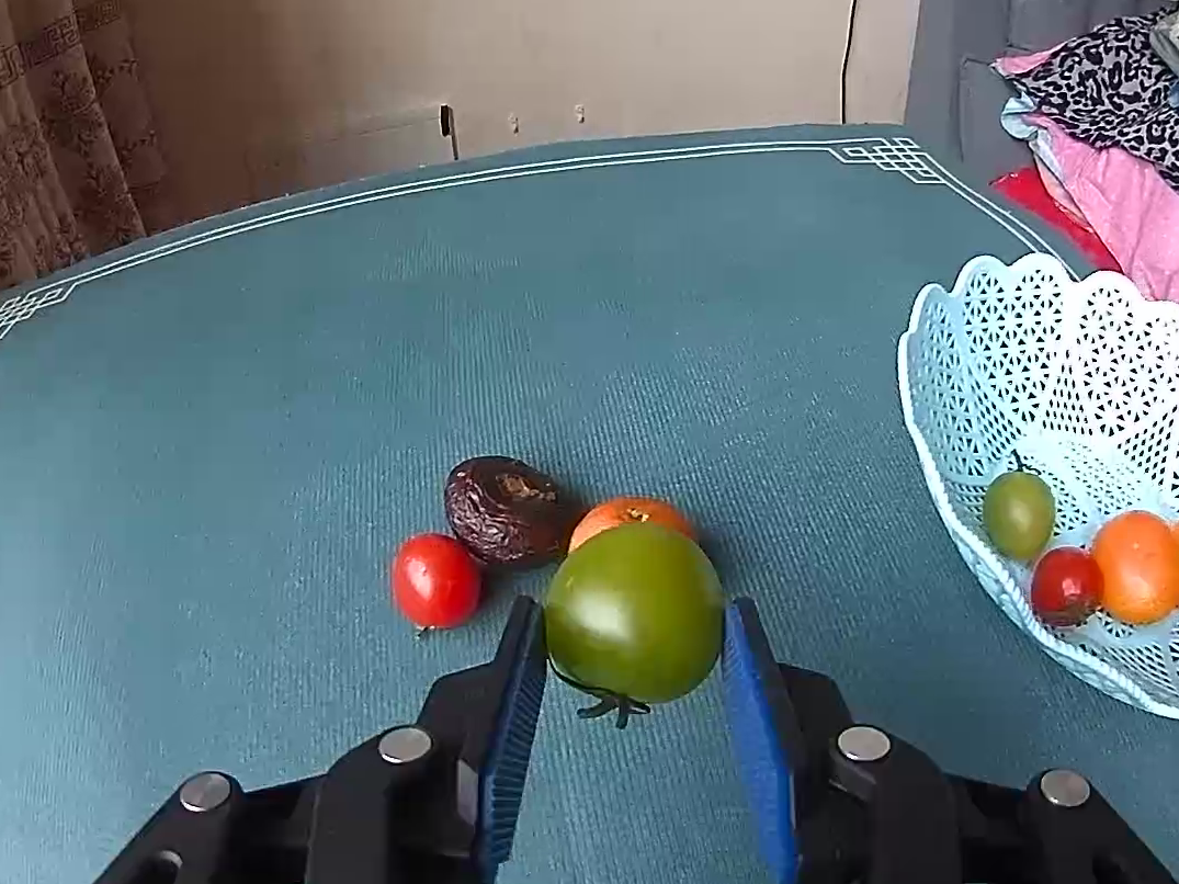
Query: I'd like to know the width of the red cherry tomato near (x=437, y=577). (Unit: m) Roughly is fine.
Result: 0.03 metres
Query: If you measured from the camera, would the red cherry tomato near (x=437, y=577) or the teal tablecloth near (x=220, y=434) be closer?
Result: the red cherry tomato
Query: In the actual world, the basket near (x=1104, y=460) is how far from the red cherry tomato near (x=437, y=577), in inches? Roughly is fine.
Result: 11 inches
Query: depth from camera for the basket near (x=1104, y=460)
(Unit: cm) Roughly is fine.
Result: 25 centimetres
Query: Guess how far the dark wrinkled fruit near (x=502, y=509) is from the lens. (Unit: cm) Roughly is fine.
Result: 21 centimetres
